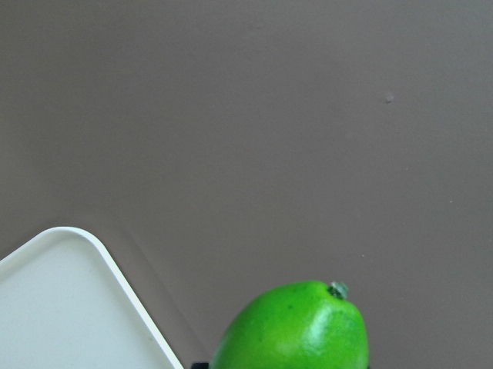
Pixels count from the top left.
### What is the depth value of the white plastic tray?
10.6 in

